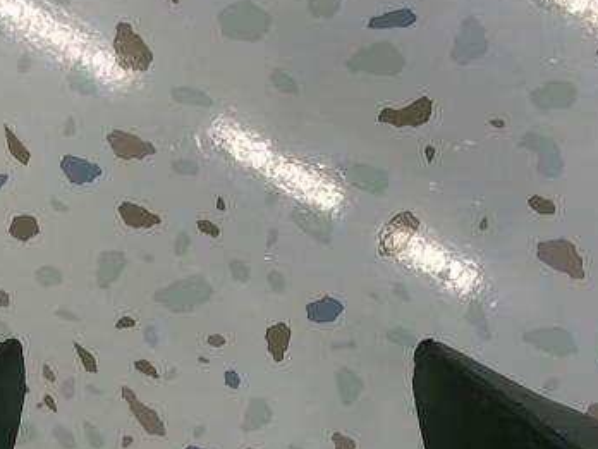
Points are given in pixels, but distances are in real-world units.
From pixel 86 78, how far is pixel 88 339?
0.123 metres

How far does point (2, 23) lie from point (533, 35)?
203 millimetres

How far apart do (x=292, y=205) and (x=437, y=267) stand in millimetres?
63

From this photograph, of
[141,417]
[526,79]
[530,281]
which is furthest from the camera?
[141,417]

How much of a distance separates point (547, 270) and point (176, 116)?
0.157 meters

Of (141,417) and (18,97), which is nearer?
(18,97)

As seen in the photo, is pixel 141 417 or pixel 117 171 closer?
pixel 117 171

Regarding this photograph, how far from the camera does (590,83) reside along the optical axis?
0.814 ft

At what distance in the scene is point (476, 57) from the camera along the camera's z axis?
251 millimetres

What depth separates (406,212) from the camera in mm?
272

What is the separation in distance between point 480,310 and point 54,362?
0.201 meters

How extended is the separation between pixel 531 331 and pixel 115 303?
17.9cm

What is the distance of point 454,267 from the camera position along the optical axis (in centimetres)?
27.6

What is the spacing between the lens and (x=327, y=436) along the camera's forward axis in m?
0.310

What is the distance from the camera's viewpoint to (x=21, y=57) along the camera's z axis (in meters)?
0.274

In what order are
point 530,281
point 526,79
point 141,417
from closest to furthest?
1. point 526,79
2. point 530,281
3. point 141,417

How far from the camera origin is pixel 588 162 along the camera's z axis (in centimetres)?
25.6

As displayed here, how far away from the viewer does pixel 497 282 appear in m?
0.276

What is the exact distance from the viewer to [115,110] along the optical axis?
0.903 feet

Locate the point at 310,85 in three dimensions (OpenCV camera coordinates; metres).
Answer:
(0.004, -0.052, 0.262)

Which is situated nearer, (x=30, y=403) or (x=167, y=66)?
(x=167, y=66)

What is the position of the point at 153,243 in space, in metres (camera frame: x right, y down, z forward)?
(-0.064, 0.008, 0.292)

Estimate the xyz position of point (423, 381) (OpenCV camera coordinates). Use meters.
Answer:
(0.026, 0.033, 0.145)
